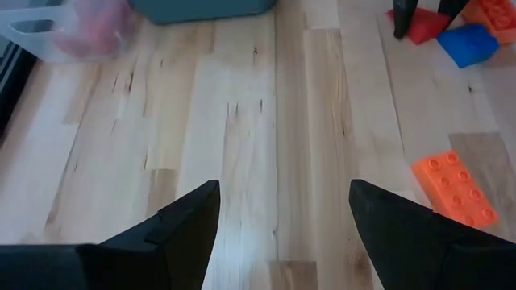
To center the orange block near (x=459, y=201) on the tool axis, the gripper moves 149 millimeters to the right and 56 millimeters down.
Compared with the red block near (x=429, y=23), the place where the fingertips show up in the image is lower.
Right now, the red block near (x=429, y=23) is 287 millimeters from the gripper tips.
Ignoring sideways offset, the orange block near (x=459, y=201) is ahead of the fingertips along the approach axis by 83 millimeters.
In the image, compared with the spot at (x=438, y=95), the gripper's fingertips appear lower.
